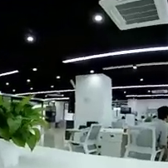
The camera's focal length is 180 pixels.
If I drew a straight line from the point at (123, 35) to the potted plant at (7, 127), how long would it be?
About 3.56m
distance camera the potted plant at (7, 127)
About 0.64m
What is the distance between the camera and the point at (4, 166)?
About 0.64m
